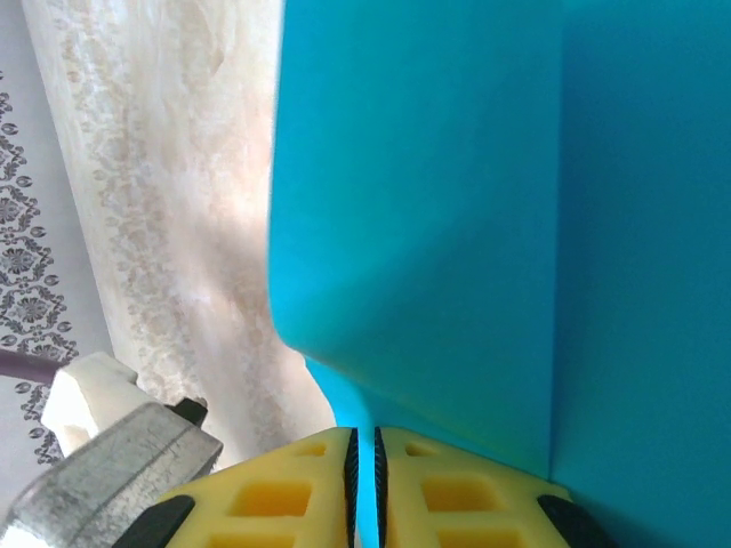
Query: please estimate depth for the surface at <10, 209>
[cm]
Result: I'd say 51.2 centimeters.
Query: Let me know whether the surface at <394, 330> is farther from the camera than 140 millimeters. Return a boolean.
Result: False
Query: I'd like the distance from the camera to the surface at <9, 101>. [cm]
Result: 50.4 centimeters, roughly.
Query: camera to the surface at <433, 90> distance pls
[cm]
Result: Roughly 6.4 centimeters.
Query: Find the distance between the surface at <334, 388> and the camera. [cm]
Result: Looks like 10.2 centimeters.
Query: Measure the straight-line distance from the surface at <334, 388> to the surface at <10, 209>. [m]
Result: Estimated: 0.583 meters.
